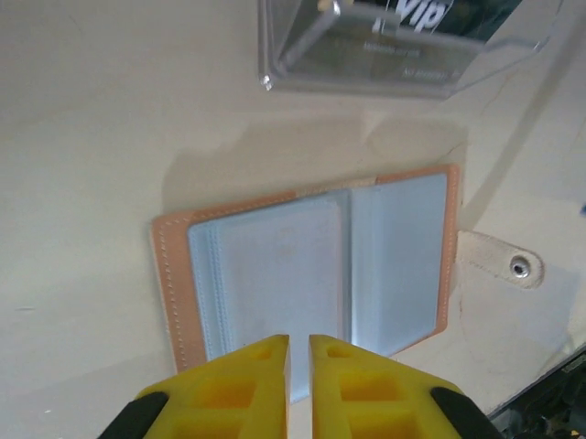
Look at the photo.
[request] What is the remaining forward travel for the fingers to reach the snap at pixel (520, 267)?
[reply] about 9.0 centimetres
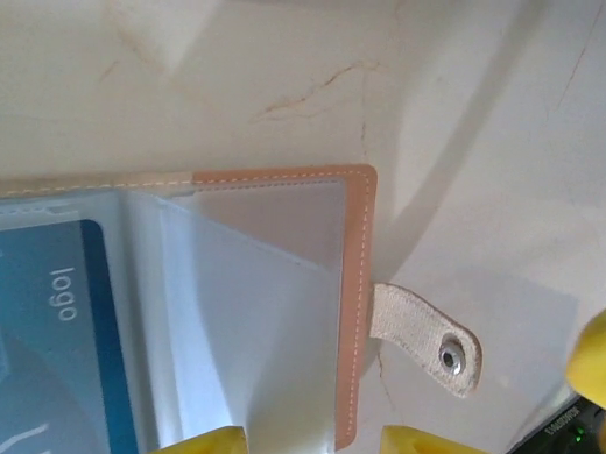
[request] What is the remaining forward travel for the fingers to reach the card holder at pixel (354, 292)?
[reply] about 6.8 centimetres
